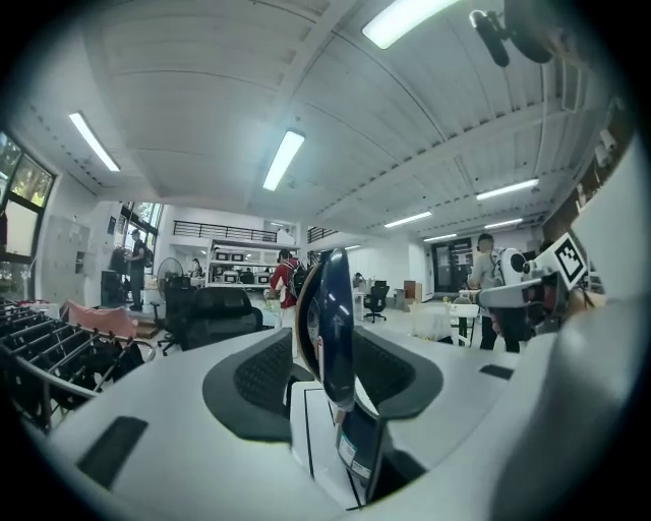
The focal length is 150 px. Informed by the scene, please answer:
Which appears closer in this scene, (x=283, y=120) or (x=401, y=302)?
(x=283, y=120)

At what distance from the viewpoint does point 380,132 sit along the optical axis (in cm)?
152.6

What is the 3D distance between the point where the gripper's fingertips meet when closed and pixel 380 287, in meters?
3.826

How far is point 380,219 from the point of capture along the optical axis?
4397 millimetres

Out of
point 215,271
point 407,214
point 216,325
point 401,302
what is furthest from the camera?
point 401,302

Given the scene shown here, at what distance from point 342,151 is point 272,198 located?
192.7 centimetres

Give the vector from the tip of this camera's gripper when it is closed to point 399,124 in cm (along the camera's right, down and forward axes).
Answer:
(87.0, -158.4, 125.5)

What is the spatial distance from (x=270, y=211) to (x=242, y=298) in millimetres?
3106

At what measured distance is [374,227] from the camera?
4.984 m

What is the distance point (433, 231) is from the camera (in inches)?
187.64

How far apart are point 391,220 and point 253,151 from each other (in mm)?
4052

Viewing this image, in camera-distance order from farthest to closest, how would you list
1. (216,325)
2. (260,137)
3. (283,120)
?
(260,137)
(283,120)
(216,325)

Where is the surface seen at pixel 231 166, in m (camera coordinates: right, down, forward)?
(-1.446, -1.388, 1.985)

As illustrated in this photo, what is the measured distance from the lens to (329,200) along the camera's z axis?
11.061 ft

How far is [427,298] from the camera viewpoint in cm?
502.2

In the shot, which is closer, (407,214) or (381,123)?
(381,123)

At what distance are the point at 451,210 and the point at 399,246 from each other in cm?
202.5

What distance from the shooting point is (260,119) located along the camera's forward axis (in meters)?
1.294

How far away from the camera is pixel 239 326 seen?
2.663ft

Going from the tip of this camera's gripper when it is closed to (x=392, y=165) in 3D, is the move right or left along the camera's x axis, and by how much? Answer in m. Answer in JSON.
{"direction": "right", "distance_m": 1.066}

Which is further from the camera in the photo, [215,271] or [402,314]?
[402,314]

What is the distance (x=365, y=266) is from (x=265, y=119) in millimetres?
5167

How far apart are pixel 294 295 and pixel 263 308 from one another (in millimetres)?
745

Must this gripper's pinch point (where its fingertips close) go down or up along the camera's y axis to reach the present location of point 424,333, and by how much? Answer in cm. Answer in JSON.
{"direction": "down", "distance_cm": 75.9}

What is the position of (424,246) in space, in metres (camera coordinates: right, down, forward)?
(3.772, -0.318, 5.164)

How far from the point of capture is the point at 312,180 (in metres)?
2.595

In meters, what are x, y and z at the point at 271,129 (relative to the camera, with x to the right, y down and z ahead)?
(-0.624, -1.479, 1.455)
